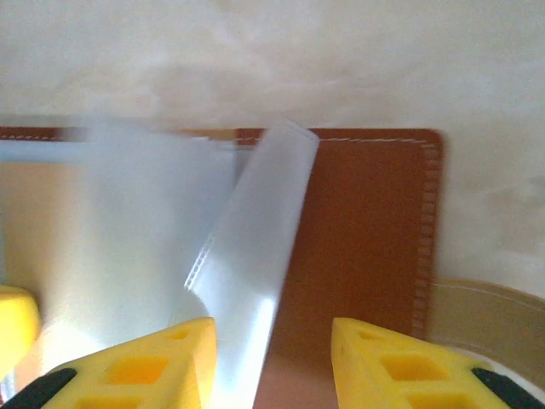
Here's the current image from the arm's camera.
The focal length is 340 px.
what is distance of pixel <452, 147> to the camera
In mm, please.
Around 99 mm.
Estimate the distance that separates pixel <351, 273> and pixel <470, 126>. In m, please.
My estimate is 0.06 m.
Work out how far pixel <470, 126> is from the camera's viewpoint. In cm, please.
Around 10 cm.
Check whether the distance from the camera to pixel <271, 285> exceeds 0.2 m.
No.
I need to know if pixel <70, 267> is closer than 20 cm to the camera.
Yes.
